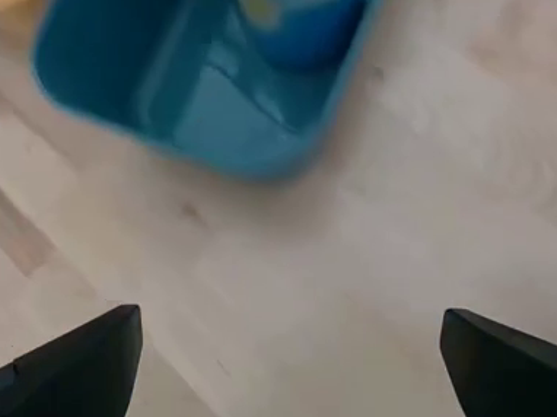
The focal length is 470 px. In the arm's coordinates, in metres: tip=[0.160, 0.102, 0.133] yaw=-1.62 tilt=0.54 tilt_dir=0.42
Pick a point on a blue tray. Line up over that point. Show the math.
Blue tray: at (147, 60)
Going straight down, the gripper lands at: (341, 306)
Error right in the image ≈ -0.110 m
Error up in the image ≈ 0.147 m
Image right, in the arm's axes = (cos(yaw), sin(yaw)) = (cos(-1.62), sin(-1.62)) = (-0.049, -0.999)
Image up, in the arm's axes = (-sin(yaw), cos(yaw)) = (0.999, -0.049)
Move = error right × image right + error up × image up = -0.110 × (-0.049, -0.999) + 0.147 × (0.999, -0.049) = (0.152, 0.103) m
New position = tip + move = (0.160, 0.102) + (0.152, 0.103) = (0.312, 0.205) m
Distance to move = √(0.152² + 0.103²) = 0.184 m
Lined up before moving (within 0.02 m)? 0.184 ≥ 0.02, so no
